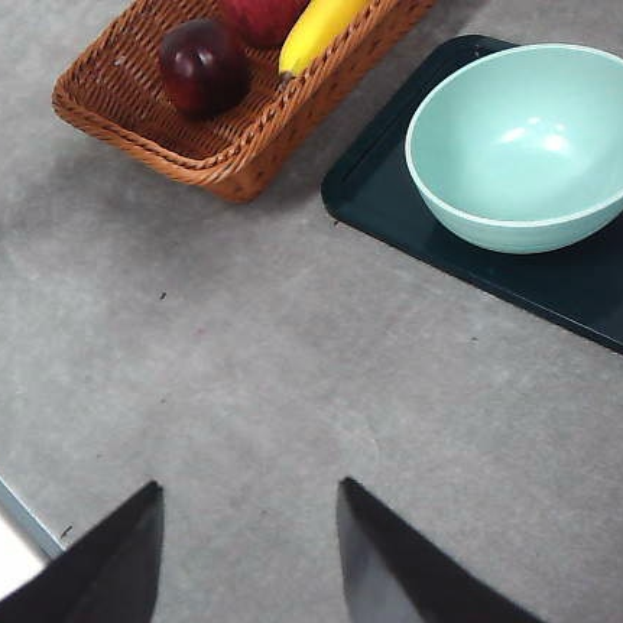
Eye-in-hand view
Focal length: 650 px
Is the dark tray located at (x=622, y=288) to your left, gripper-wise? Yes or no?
no

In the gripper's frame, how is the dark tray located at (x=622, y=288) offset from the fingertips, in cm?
right by 18.9 cm / down by 2.1 cm / forward by 21.4 cm

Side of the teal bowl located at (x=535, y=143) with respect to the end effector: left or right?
right

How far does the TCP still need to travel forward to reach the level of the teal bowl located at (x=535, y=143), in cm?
approx. 29.1 cm

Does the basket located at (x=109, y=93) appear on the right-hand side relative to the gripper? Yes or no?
no

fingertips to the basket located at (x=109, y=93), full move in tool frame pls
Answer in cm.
left by 10.4 cm / up by 7.1 cm / forward by 42.5 cm

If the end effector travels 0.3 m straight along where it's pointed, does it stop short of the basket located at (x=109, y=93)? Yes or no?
yes

